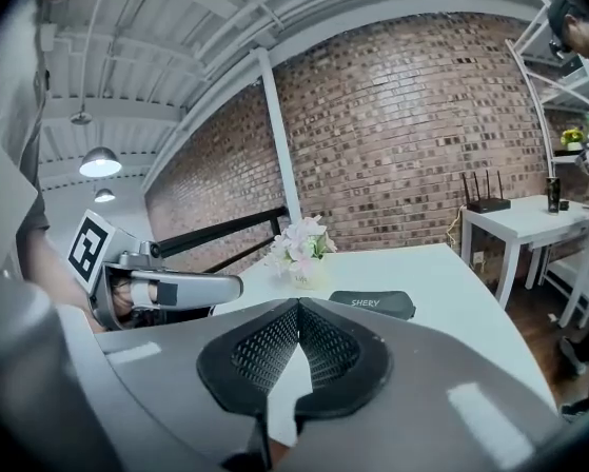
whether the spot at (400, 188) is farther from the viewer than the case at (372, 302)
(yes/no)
Yes

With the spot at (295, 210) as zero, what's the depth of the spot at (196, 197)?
Approximately 98.0 centimeters

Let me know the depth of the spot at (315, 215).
Approximately 133.4 centimeters

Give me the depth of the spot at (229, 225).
Approximately 92.0 centimeters

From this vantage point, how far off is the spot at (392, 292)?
Approximately 26.2 centimeters

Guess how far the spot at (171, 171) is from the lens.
Approximately 257.2 centimeters

